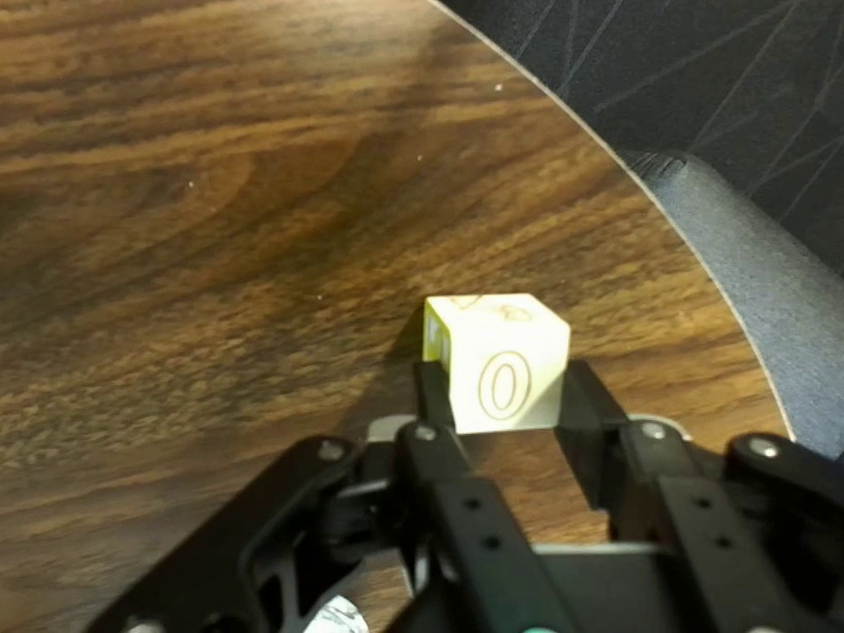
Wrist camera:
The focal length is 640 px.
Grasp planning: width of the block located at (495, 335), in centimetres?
3.1 cm
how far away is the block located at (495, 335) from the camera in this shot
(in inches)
6.1 in
